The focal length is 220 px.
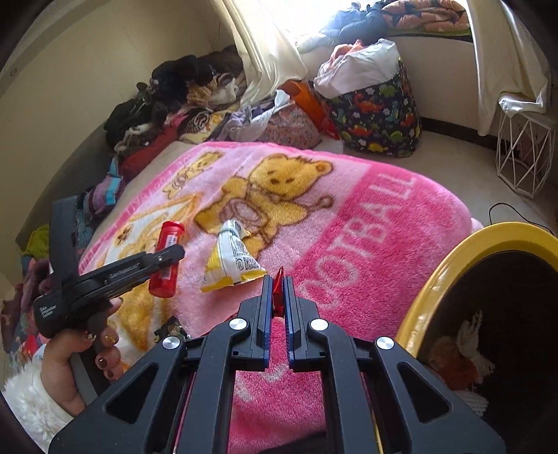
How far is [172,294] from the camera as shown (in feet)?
0.660

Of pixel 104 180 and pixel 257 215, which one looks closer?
pixel 257 215

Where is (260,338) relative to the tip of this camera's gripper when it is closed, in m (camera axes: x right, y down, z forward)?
(-0.008, 0.005, -0.055)

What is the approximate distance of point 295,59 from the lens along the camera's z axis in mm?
1200

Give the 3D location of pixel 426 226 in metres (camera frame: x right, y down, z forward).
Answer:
(0.162, -0.003, 0.192)

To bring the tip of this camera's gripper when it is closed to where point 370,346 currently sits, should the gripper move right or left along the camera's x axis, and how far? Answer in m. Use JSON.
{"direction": "right", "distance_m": 0.035}

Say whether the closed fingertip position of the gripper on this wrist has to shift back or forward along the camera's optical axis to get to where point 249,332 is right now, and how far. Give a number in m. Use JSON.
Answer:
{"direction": "back", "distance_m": 0.053}

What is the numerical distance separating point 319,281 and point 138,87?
2355 millimetres

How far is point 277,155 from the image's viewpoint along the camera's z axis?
0.388 m

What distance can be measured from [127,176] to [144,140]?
0.326 m

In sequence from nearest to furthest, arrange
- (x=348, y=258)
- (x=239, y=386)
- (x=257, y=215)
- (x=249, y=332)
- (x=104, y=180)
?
(x=249, y=332)
(x=239, y=386)
(x=348, y=258)
(x=257, y=215)
(x=104, y=180)

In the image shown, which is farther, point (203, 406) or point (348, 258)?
point (348, 258)

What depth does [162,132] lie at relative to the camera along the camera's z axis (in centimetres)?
135.3

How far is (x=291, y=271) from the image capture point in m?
0.223

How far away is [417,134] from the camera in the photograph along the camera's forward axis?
3.004 feet

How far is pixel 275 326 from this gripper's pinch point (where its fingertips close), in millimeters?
78

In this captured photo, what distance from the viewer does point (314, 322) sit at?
0.079 meters

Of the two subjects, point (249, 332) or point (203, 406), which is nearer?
point (203, 406)

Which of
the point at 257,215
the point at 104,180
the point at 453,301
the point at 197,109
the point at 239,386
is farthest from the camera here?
the point at 197,109

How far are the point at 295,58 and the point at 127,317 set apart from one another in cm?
171.4

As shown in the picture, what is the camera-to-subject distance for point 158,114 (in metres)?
1.261

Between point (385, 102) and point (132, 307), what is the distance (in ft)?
3.702

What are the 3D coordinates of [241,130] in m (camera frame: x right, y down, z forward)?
(-0.222, -0.602, 1.202)

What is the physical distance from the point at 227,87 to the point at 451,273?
68.48 inches

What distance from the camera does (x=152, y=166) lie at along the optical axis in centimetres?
111.2

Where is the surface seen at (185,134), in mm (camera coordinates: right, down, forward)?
(-699, -718, 1406)

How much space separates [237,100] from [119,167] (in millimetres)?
1015
